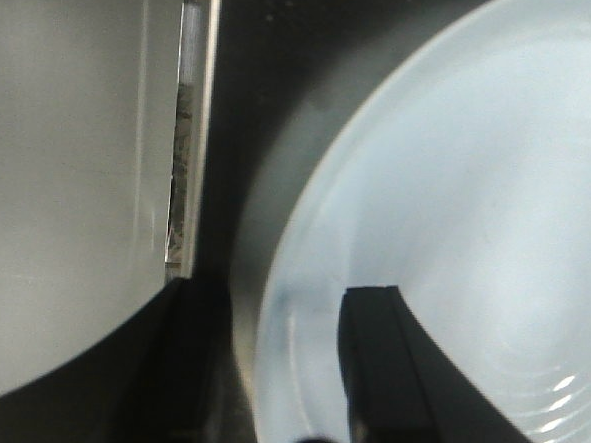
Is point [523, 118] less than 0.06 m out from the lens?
no

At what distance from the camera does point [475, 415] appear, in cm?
7.3 cm

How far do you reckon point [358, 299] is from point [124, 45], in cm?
83.1 cm

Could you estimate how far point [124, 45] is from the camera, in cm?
81.5 cm

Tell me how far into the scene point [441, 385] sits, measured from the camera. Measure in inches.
3.1 in

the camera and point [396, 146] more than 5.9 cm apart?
yes

